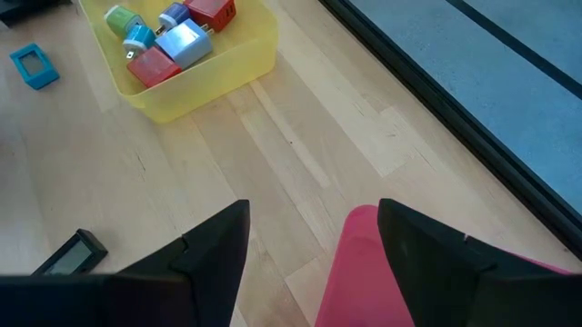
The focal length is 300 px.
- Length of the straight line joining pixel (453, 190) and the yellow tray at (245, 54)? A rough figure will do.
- Approx. 10 inches.
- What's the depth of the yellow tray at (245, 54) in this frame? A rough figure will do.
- Approx. 13 inches.
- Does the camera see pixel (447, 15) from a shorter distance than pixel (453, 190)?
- No.
